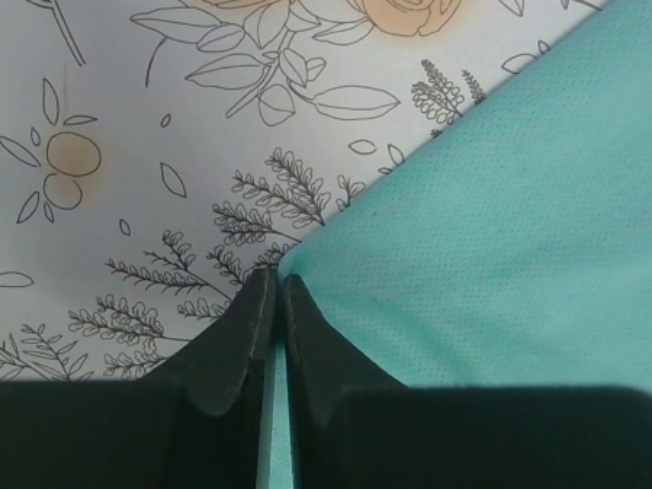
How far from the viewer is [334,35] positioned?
0.13 meters

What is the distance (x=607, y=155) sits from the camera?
0.473 feet

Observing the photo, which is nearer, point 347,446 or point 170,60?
point 347,446

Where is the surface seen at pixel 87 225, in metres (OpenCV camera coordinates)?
(-0.059, -0.005, 0.138)

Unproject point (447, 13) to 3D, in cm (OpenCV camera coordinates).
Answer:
(2.8, -5.2, 12.9)

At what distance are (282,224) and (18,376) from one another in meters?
0.09

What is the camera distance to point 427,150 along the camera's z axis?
14.0 centimetres

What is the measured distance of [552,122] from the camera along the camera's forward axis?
138 millimetres

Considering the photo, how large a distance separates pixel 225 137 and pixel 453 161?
0.183 ft

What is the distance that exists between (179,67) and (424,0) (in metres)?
0.06

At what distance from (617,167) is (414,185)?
5.1 cm

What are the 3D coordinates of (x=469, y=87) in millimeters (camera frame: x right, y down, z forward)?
(34, -37, 137)

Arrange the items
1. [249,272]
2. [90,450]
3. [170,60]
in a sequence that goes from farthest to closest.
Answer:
[249,272] → [170,60] → [90,450]

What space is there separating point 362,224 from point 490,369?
6.2 centimetres

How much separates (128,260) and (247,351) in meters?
0.07

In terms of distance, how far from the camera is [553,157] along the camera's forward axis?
0.468 ft

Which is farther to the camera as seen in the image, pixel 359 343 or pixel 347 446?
pixel 359 343

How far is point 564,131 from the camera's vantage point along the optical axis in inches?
5.50

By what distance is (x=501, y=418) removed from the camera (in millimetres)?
33

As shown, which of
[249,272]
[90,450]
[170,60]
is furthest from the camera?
[249,272]

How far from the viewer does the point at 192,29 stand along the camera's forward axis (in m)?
0.12

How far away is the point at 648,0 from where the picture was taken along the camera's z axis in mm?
130

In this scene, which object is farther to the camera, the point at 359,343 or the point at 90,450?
the point at 359,343
